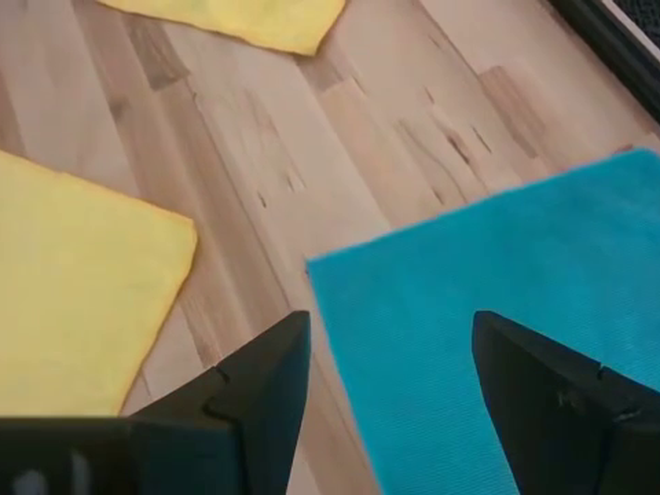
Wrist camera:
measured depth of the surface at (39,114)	44.1 centimetres
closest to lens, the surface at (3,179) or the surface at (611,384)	the surface at (611,384)
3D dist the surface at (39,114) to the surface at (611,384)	51.7 centimetres
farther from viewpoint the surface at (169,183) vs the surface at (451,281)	the surface at (169,183)
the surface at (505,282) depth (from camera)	31.9 centimetres
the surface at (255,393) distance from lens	6.6 centimetres
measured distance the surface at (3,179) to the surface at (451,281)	40.7 centimetres
